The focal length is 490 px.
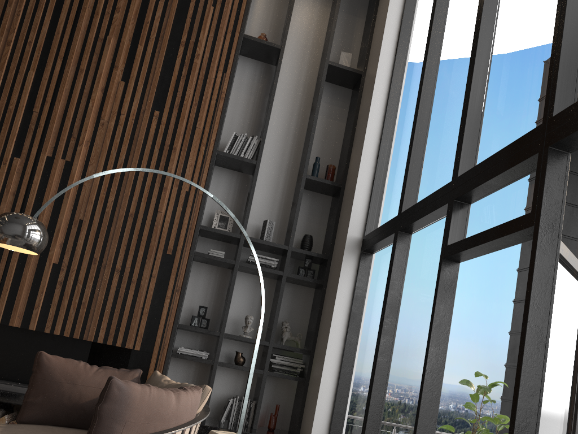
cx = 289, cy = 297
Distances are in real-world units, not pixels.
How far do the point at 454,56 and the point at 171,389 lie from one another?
336cm

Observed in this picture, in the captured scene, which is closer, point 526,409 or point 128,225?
point 526,409

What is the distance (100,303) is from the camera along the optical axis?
4.57 m

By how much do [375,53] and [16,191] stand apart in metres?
3.92

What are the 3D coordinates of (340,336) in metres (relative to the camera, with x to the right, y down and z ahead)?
(0.49, 0.38, 4.76)

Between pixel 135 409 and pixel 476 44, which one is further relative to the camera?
pixel 476 44

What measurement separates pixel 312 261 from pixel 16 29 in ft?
12.0

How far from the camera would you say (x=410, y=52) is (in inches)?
200

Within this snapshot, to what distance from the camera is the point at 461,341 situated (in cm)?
2308

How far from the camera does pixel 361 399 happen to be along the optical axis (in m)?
4.30

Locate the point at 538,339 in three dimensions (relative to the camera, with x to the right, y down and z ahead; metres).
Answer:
(1.13, 0.19, 2.24)

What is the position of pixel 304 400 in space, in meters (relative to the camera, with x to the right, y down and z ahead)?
(0.16, 1.06, 5.05)

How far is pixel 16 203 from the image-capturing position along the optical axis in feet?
14.8

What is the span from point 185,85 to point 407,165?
2429mm

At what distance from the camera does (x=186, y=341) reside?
5202mm

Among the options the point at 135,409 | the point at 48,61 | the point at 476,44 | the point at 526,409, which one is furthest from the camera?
the point at 48,61

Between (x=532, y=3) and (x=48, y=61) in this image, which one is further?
(x=48, y=61)

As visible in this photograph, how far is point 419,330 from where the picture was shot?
11.5 feet

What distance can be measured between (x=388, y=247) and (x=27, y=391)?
3110mm

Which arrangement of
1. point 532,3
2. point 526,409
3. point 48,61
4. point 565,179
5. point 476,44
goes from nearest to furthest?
point 526,409
point 565,179
point 532,3
point 476,44
point 48,61

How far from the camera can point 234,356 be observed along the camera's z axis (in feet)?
17.3

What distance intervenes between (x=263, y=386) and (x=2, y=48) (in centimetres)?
407

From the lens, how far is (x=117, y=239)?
466 centimetres
